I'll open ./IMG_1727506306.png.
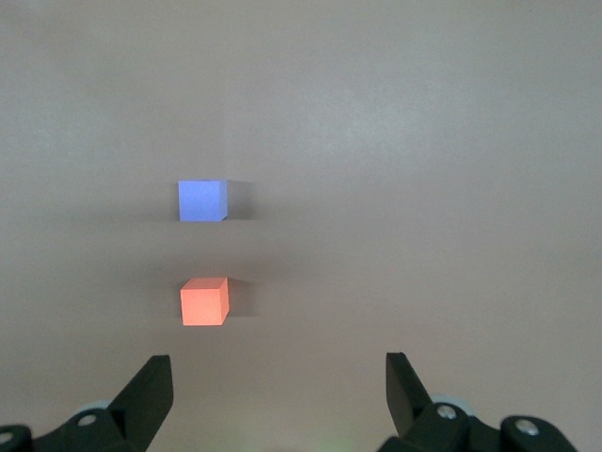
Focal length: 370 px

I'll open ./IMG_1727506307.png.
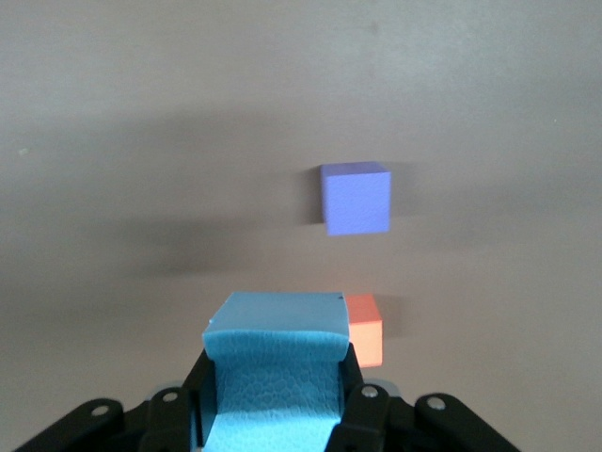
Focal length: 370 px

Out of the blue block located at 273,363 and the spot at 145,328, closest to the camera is the blue block located at 273,363.
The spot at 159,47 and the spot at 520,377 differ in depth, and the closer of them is the spot at 159,47.
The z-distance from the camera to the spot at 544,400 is 53.7 cm.
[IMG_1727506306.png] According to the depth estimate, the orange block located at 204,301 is 56.6 cm from the camera.
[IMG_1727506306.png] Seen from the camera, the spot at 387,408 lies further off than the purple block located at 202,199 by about 13.4 cm.
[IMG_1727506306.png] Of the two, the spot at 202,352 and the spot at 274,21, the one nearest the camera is the spot at 274,21.
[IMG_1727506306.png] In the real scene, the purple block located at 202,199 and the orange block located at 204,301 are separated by 15.7 cm, point to point.
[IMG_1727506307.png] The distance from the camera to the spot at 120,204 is 40.5 cm.
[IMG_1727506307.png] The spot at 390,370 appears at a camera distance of 50.7 cm.
